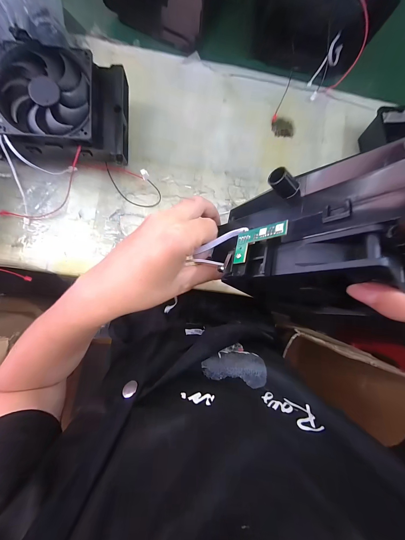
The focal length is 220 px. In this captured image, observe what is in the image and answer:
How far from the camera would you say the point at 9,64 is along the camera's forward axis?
28.8cm

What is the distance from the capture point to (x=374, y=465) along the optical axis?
0.637 ft

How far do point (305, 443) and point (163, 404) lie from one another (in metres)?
0.133

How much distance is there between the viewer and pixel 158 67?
40.1cm

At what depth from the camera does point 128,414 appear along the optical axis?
202mm

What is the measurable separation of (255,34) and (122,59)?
272 millimetres

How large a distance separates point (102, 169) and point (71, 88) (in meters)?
0.105

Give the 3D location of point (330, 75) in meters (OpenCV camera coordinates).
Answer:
(0.270, -0.410, 0.462)

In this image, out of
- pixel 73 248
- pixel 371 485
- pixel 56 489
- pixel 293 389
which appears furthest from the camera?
pixel 73 248

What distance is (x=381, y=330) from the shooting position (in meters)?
0.925

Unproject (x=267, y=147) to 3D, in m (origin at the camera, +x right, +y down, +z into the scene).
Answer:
(0.121, -0.228, 0.409)

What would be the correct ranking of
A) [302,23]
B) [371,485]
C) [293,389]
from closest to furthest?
1. [371,485]
2. [293,389]
3. [302,23]

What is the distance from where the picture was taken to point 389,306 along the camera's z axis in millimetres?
143

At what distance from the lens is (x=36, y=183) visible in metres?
0.362

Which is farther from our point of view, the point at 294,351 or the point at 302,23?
the point at 294,351

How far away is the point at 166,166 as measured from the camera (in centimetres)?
38.7

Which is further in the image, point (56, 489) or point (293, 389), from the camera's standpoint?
point (293, 389)

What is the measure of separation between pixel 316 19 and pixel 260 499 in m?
0.668

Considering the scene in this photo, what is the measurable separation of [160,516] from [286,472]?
0.093 metres

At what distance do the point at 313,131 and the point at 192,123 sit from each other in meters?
0.235

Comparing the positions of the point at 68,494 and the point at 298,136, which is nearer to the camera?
the point at 68,494

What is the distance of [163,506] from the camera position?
5.53 inches

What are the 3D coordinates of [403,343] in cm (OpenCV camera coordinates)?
(76.1, 28.0, 83.0)
